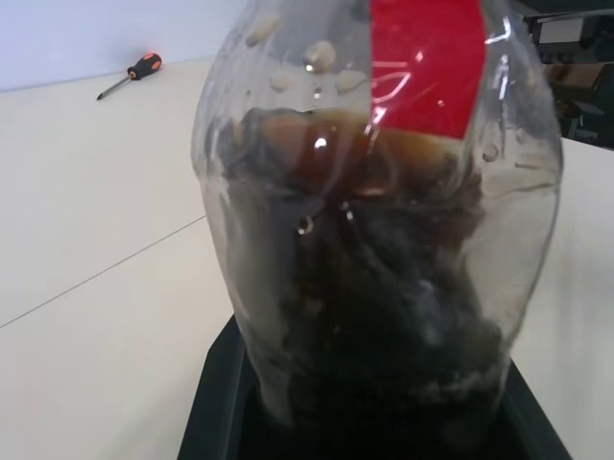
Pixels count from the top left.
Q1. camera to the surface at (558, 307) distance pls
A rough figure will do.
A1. Maybe 268 millimeters.

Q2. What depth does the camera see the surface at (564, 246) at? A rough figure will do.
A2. 319 millimeters from the camera.

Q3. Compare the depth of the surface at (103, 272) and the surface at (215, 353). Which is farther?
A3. The surface at (103, 272), I'd say.

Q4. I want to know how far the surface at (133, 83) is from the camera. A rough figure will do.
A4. The camera is 587 millimeters from the surface at (133, 83).

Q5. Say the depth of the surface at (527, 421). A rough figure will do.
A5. About 65 millimeters.

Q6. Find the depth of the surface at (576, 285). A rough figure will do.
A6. The surface at (576, 285) sits about 288 millimeters away.

